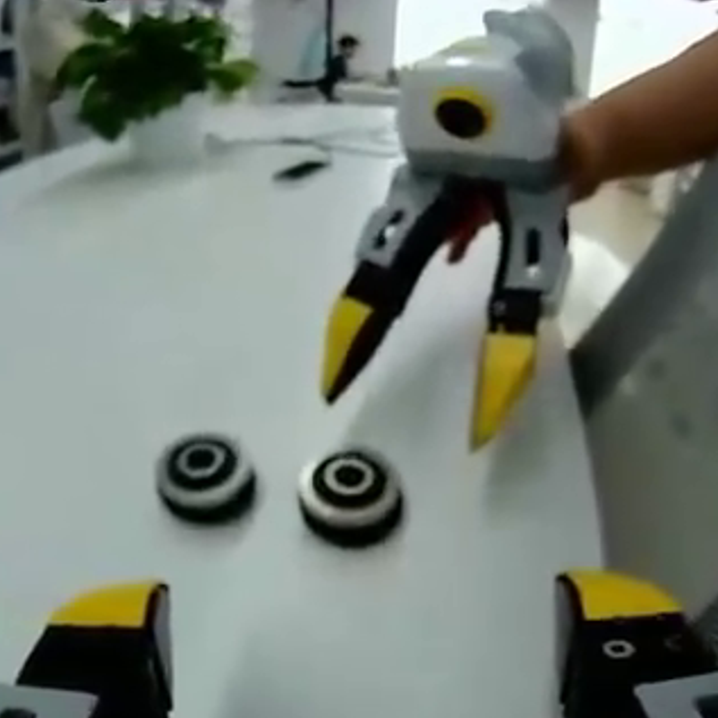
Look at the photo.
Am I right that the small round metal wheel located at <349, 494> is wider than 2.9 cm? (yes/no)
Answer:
yes
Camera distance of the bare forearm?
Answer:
Maybe 24.1 cm.
